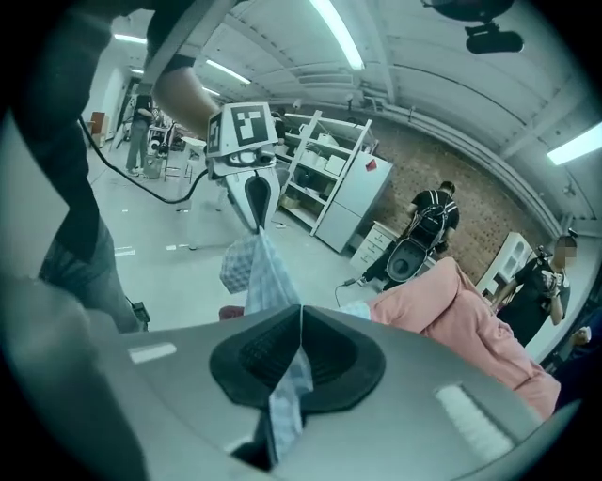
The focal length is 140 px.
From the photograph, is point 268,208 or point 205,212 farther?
point 205,212

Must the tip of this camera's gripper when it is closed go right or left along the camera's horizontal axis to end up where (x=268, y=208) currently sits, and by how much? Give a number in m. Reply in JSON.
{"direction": "left", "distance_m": 0.052}

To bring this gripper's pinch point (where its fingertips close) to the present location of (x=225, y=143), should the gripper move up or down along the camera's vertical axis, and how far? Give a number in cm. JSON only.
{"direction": "up", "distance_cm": 17.1}

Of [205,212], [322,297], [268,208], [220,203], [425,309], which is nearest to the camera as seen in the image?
[268,208]

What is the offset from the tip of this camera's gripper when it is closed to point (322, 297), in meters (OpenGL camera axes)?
(0.182, -0.530, -1.159)

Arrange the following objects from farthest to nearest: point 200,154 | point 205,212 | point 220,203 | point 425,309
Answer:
point 220,203
point 205,212
point 200,154
point 425,309

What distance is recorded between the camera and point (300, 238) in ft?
7.033

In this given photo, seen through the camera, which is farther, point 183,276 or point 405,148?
point 405,148

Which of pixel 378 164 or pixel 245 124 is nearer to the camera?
pixel 245 124

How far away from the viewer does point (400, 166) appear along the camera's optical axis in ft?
6.578

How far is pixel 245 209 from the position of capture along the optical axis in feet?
0.678

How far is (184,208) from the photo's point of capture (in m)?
1.406

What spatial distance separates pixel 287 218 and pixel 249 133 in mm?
2416

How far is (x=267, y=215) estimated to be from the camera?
23.3 cm

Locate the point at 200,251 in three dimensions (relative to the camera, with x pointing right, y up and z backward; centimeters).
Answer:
(-87.3, -13.4, -104.9)

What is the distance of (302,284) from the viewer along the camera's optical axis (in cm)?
131.8

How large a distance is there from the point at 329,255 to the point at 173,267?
1.854m

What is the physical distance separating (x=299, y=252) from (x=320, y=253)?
0.362 metres

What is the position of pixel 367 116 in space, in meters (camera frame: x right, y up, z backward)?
(1.249, 2.329, -2.156)

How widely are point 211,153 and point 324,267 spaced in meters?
1.705

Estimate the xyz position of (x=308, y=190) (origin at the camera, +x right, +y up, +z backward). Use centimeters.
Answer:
(9.3, 77.8, -236.0)

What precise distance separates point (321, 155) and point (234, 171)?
2.571 meters

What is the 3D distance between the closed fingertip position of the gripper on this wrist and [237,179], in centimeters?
18.5

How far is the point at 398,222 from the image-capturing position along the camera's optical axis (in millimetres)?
2125

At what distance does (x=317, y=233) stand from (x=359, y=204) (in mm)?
830

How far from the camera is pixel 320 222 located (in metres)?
2.309

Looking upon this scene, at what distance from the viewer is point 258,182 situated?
8.66 inches
